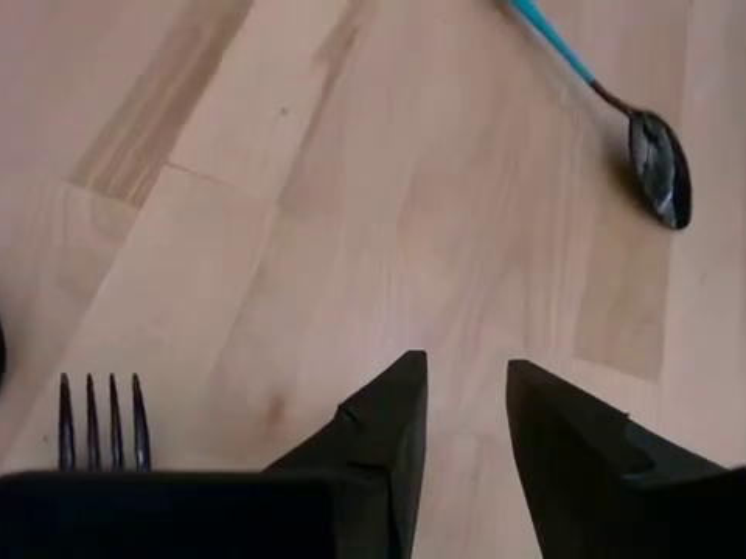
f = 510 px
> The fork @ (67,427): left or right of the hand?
left
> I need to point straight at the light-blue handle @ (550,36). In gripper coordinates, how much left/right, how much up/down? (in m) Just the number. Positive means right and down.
[+0.056, -0.084]
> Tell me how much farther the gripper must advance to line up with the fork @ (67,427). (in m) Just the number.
0.036
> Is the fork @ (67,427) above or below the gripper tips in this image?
below
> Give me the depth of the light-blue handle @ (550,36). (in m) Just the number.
0.264
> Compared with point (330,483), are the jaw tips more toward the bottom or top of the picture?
top
